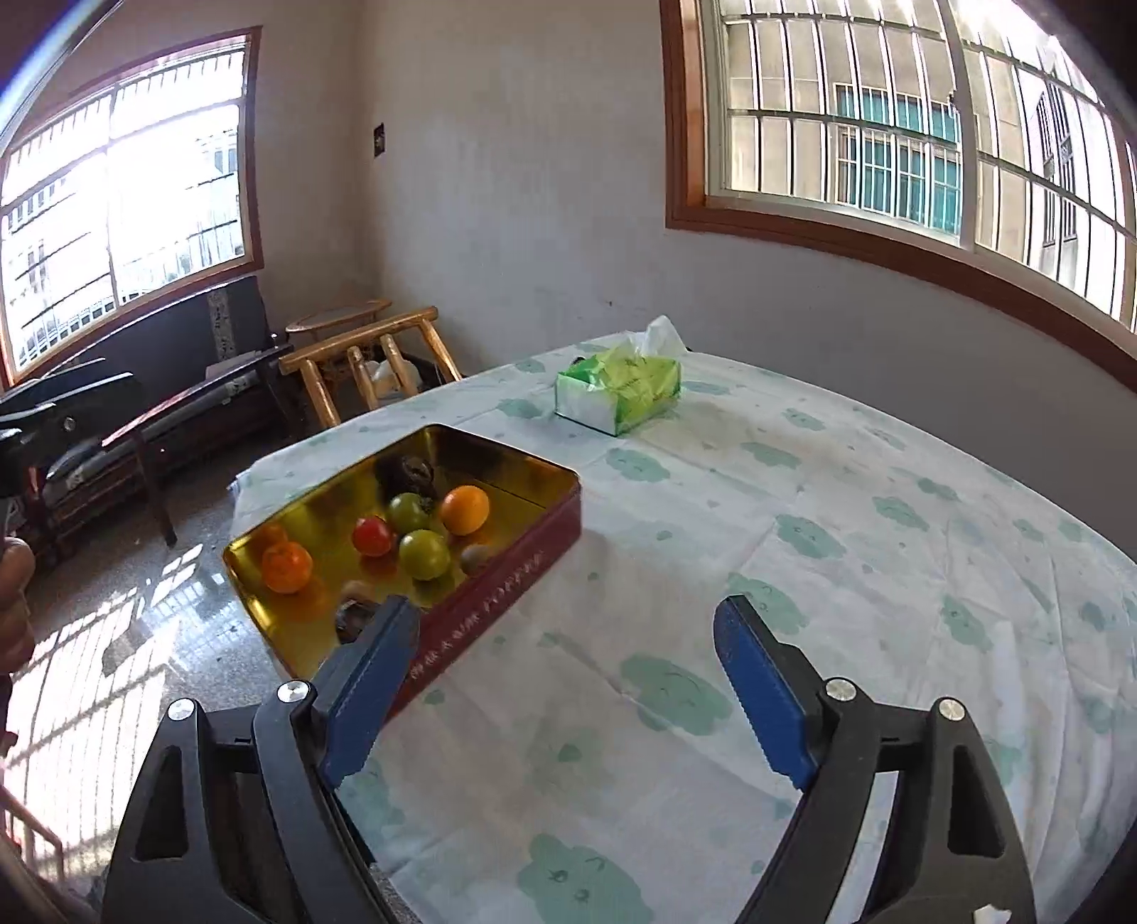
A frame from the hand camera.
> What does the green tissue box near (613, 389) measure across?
About 13.4 cm
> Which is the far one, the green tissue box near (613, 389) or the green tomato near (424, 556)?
The green tissue box
